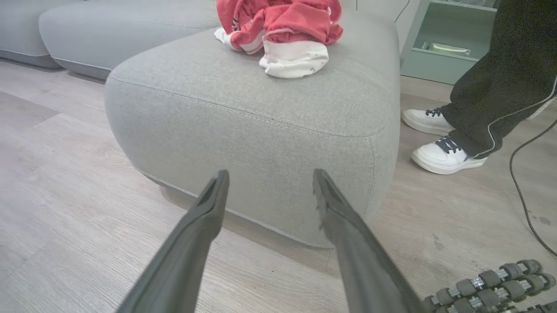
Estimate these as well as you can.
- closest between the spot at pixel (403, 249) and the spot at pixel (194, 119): the spot at pixel (194, 119)
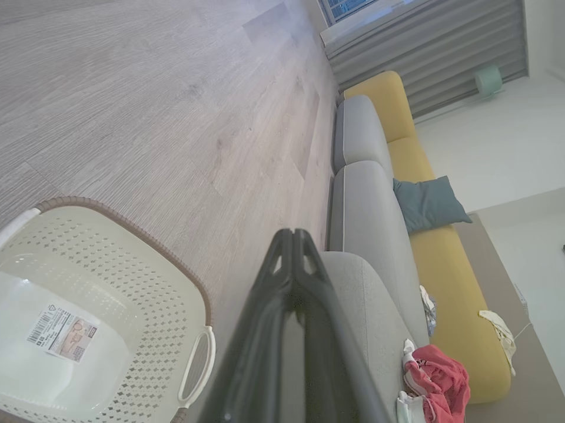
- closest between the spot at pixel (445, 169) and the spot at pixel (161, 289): the spot at pixel (161, 289)
